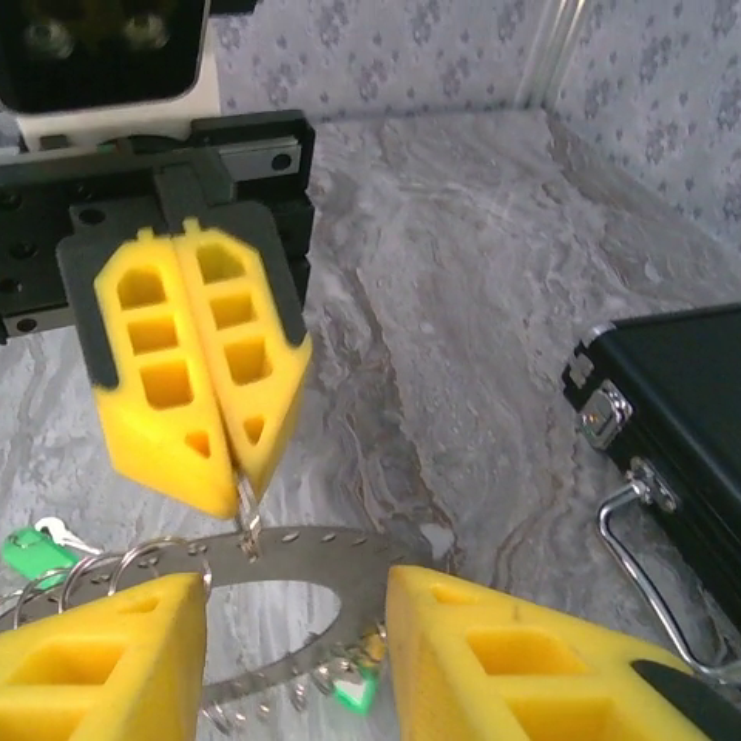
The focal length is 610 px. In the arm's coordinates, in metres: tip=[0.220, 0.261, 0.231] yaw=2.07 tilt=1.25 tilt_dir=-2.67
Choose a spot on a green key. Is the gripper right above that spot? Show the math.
Green key: pixel (30, 551)
Spot straight below the gripper: below the picture
Error right in the picture ≈ -0.121 m
Error up in the picture ≈ 0.121 m
Picture right, in the arm's axes = (cos(yaw), sin(yaw)) = (cos(2.07), sin(2.07)) = (-0.479, 0.878)
Picture up, in the arm's axes = (-sin(yaw), cos(yaw)) = (-0.878, -0.479)
Move = error right * picture right + error up * picture up = -0.121 * (-0.479, 0.878) + 0.121 * (-0.878, -0.479) = (-0.048, -0.164) m
Target = tip + move = (0.220, 0.261) + (-0.048, -0.164) = (0.172, 0.097) m
Distance to move = sqrt((-0.048)^2 + (-0.164)^2) = 0.171 m
Lined up (within 0.02 m)? 0.171 >= 0.02, so no
